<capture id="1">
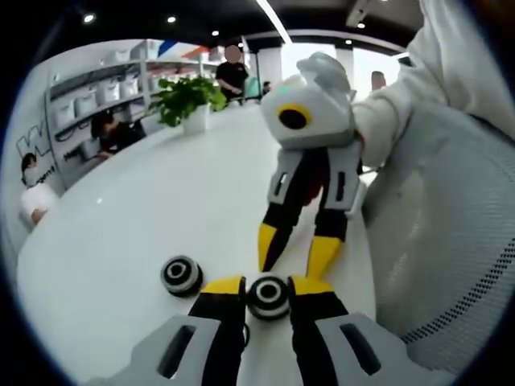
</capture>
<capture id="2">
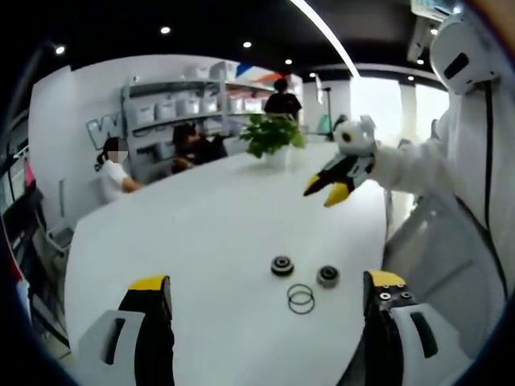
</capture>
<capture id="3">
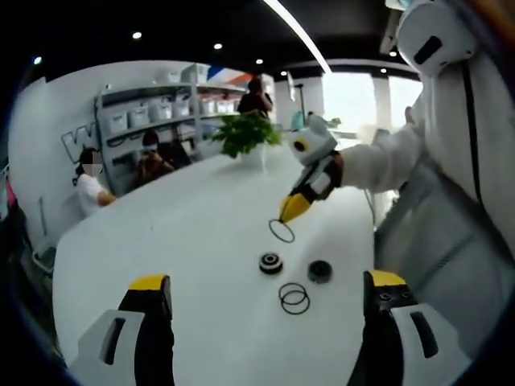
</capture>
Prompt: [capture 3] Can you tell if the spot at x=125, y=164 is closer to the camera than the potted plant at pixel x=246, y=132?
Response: nope

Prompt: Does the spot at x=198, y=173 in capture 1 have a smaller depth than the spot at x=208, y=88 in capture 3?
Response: yep

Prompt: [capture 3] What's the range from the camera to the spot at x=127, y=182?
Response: 1.620 meters

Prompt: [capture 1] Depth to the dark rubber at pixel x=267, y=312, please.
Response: 0.108 meters

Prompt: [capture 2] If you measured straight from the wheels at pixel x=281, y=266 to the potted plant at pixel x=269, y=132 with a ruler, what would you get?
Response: 0.702 meters

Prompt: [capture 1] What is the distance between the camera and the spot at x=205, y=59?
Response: 2.467 meters

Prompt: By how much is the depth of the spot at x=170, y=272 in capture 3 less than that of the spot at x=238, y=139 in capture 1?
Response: 0.243 meters

